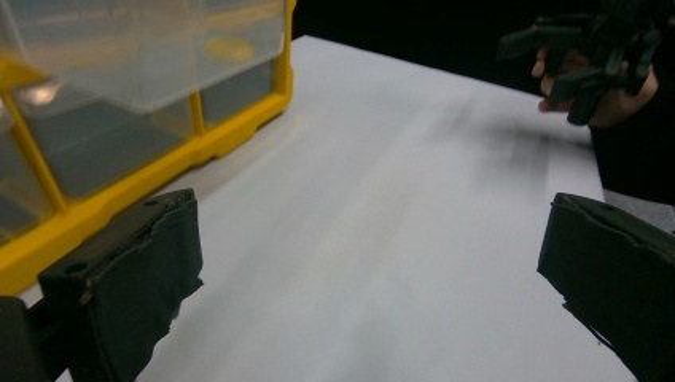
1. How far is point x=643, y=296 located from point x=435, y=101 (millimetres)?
460 millimetres
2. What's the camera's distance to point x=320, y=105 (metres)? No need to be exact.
0.44 metres
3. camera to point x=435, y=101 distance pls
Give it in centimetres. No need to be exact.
49 centimetres
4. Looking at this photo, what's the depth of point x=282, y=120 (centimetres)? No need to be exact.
40 centimetres
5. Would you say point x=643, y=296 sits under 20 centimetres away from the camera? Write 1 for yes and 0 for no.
1
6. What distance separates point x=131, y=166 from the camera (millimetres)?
253 millimetres
